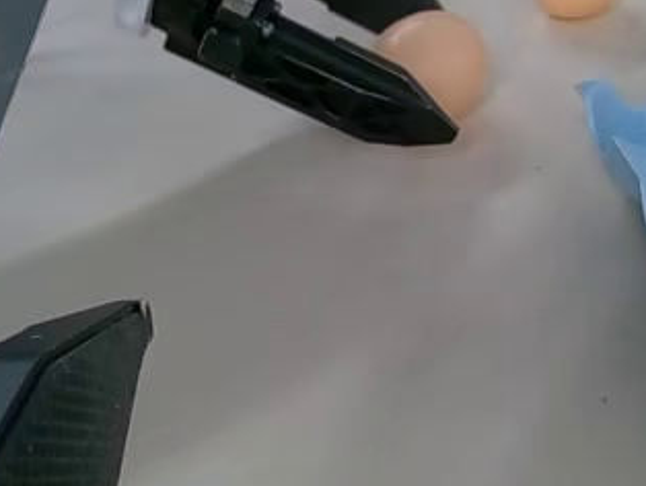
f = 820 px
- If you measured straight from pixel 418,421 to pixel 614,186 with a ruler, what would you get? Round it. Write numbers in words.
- twelve centimetres
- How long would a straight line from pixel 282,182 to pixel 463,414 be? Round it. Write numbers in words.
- twelve centimetres
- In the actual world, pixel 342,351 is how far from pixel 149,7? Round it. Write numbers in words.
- thirteen centimetres
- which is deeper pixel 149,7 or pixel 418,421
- pixel 149,7
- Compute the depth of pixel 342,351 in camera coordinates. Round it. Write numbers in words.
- twenty-three centimetres
